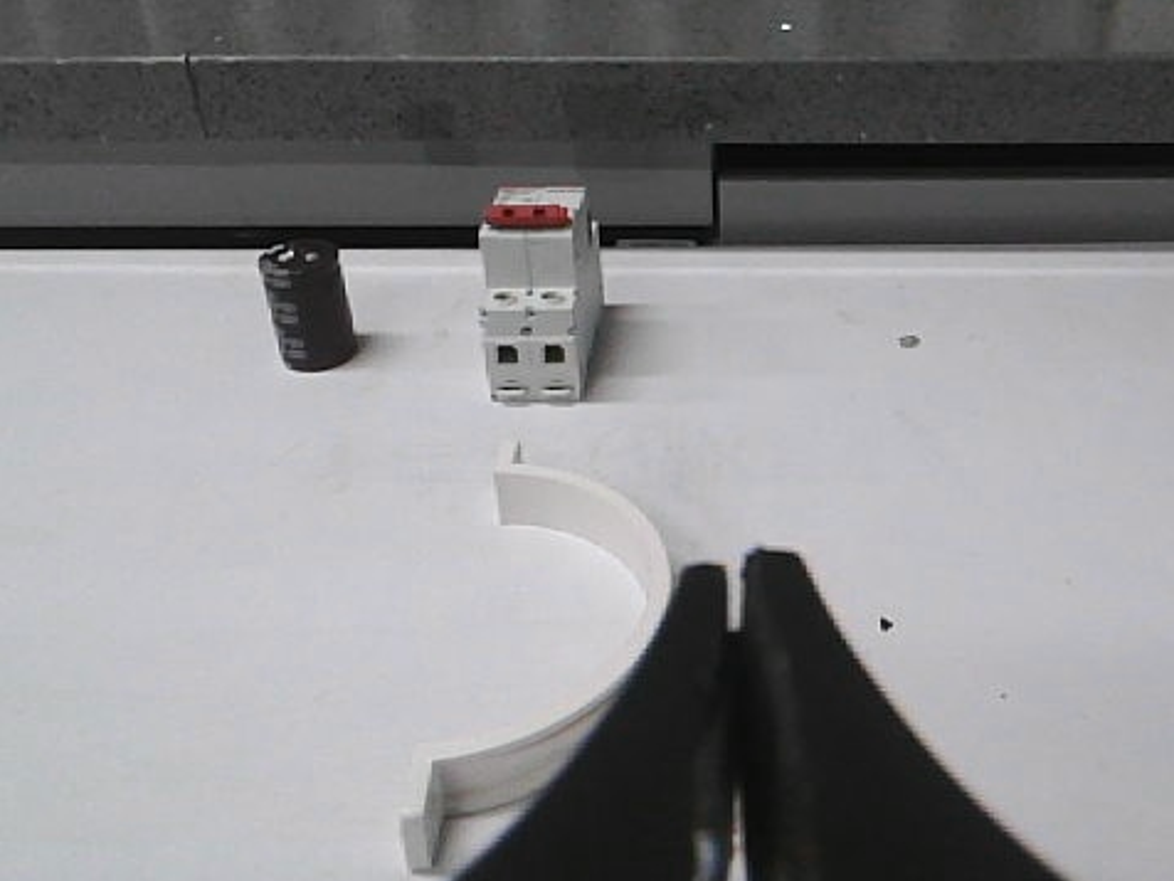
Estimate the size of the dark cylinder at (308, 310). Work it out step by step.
True size: about 5.2 cm
Opposite edges: (294, 240), (321, 368)
Size in pixels = sqrt((321 - 294)^2 + (368 - 240)^2) = 131 px
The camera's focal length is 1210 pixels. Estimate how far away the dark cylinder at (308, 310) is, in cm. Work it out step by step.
Distance from the camera = focal length * true size / size in pixels = 1210 * 5.2 / 131 = 48.0 cm
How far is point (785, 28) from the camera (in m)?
0.566
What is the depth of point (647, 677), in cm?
8.9
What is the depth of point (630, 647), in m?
0.343
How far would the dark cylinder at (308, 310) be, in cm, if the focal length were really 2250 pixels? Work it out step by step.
Distance from the camera = focal length * true size / size in pixels = 2250 * 5.2 / 131 = 89.3 cm
